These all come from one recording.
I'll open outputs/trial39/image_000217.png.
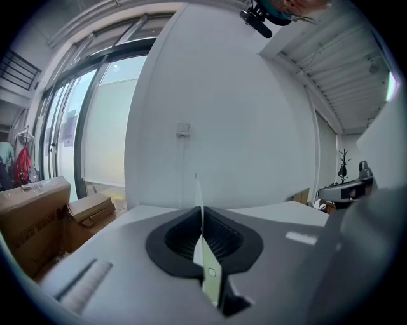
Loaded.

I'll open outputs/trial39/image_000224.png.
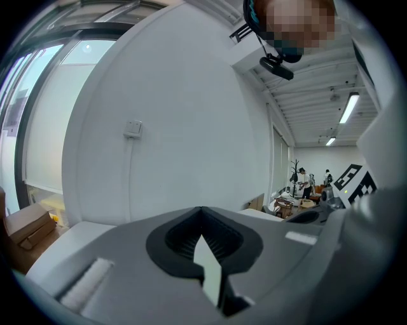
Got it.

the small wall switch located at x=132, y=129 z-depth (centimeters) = 41
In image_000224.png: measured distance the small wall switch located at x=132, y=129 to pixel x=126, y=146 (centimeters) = 10
